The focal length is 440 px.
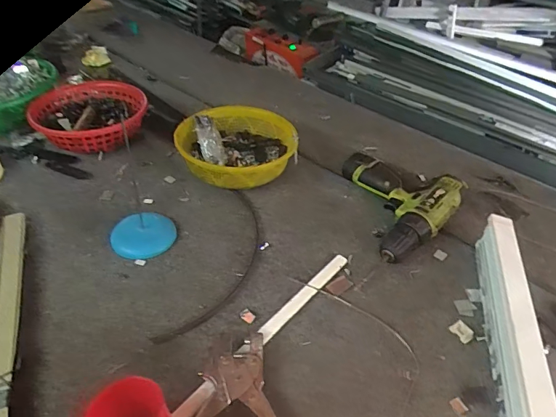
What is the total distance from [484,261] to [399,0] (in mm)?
1907

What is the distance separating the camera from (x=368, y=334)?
50.6cm

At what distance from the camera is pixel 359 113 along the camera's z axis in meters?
0.92

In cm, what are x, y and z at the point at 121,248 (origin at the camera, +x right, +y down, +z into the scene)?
(-20.5, 5.3, 57.0)

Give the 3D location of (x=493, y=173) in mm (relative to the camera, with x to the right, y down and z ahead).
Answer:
(391, -64, 793)

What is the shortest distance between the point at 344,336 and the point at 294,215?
0.21 m

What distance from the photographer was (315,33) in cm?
208.3

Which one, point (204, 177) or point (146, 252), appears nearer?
point (146, 252)

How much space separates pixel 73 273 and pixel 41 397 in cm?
15.6

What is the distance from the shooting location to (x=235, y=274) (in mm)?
559

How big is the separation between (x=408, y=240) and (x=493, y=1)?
175.9 cm

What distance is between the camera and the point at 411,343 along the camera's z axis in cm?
49.9

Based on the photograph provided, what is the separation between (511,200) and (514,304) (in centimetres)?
28.8

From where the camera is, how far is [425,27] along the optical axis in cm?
203.0

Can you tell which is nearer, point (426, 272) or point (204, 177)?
point (426, 272)

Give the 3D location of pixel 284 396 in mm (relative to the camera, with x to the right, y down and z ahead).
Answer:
(7, 192, 446)

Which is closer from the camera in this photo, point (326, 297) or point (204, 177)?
point (326, 297)

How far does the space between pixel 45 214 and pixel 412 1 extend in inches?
82.88

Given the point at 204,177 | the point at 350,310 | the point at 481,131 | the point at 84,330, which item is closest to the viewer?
the point at 84,330

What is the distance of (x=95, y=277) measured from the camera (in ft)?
1.75

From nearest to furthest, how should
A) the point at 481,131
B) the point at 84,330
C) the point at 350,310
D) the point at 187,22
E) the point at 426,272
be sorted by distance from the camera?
1. the point at 84,330
2. the point at 350,310
3. the point at 426,272
4. the point at 481,131
5. the point at 187,22

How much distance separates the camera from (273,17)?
199.4cm

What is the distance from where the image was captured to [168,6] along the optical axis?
77.10 inches
